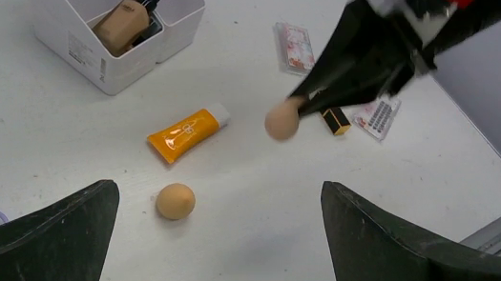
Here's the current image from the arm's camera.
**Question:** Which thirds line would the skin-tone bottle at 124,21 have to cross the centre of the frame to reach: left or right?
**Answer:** right

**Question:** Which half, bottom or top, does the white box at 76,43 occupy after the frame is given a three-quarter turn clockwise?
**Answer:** bottom

